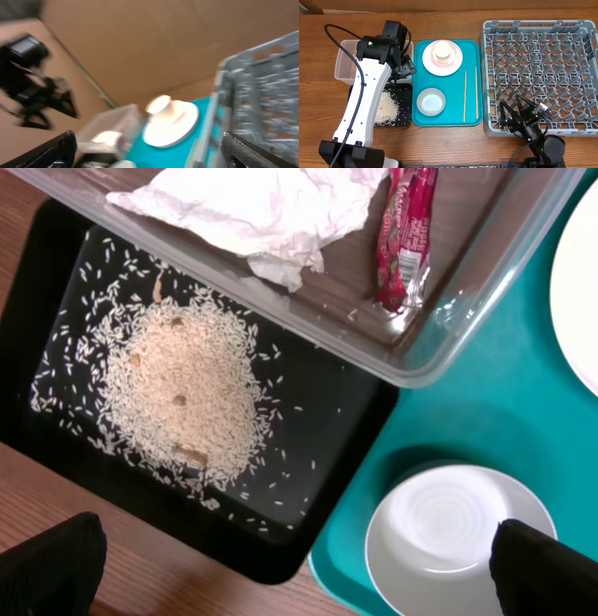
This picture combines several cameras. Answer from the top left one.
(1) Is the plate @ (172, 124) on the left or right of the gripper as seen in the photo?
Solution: right
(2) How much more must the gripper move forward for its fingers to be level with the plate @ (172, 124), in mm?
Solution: 264
